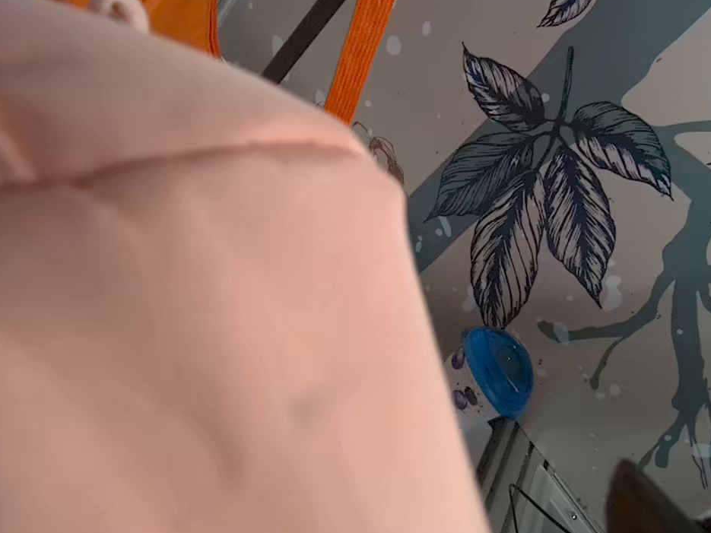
[INFO] the spot at column 441, row 182 camera distance: 669 millimetres.
[INFO] the spot at column 462, row 160 distance to camera: 641 millimetres.
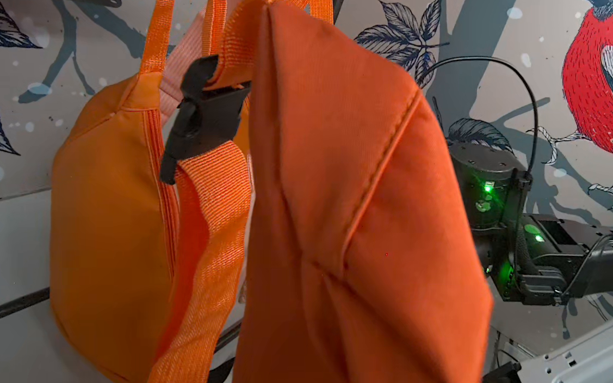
[INFO] the spot at column 8, row 207 camera distance: 656 millimetres.
[INFO] the spot at column 583, row 118 distance to camera: 532 millimetres.
